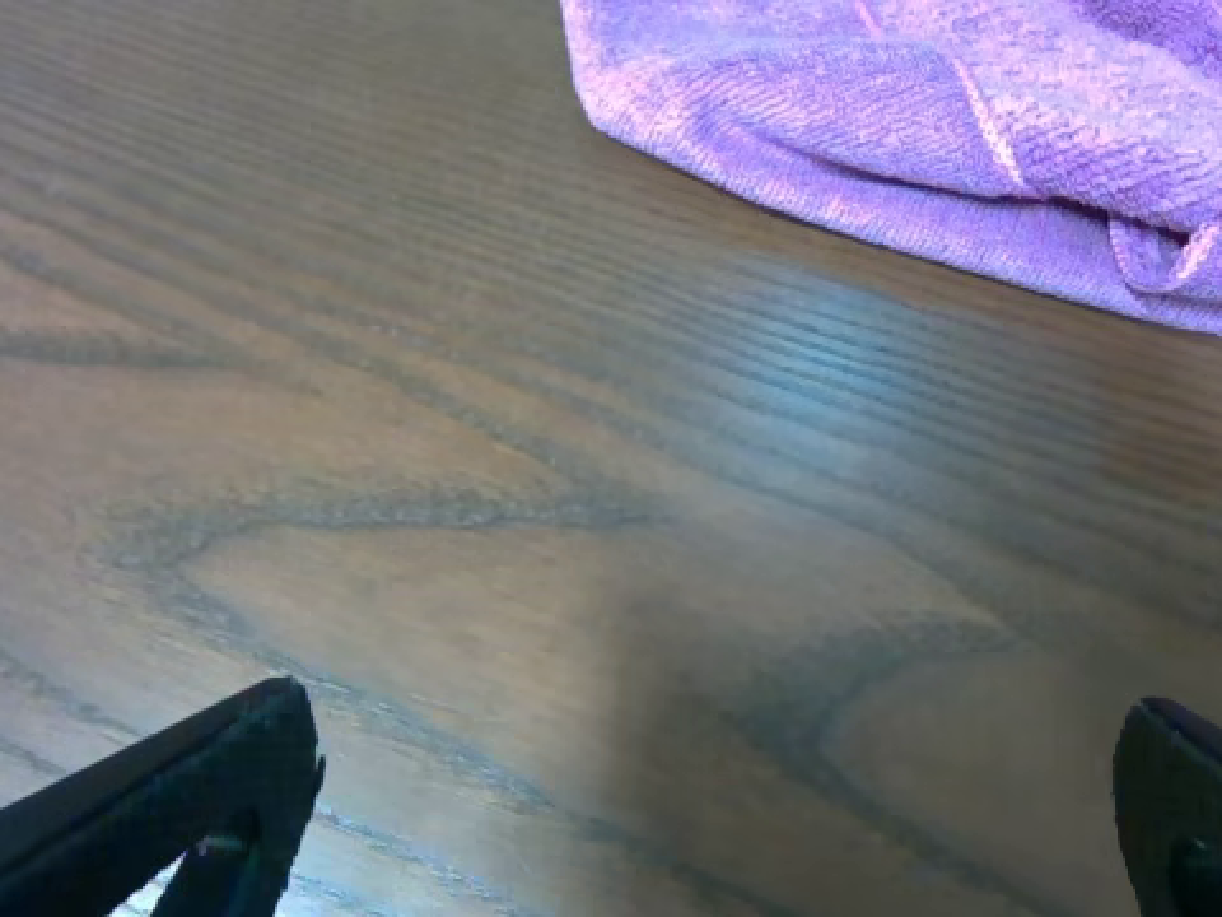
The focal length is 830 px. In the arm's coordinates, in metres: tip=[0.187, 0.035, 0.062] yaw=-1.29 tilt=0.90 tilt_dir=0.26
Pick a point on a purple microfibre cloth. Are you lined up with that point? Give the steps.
Purple microfibre cloth: at (1129, 154)
Where the gripper would land if lowered straight down: (698, 804)
Gap right in the image: about 0.097 m
Gap up in the image: about 0.138 m
Image right, in the arm's axes = (cos(yaw), sin(yaw)) = (cos(-1.29), sin(-1.29)) = (0.277, -0.961)
Image up, in the arm's axes = (-sin(yaw), cos(yaw)) = (0.961, 0.277)
Move = gap right * image right + gap up * image up = 0.097 * (0.277, -0.961) + 0.138 * (0.961, 0.277) = (0.159, -0.055) m
New position = tip + move = (0.187, 0.035) + (0.159, -0.055) = (0.346, -0.020) m
Distance to move = sqrt(0.159^2 + (-0.055)^2) = 0.168 m
Lined up (within 0.02 m)? 0.168 >= 0.02, so no
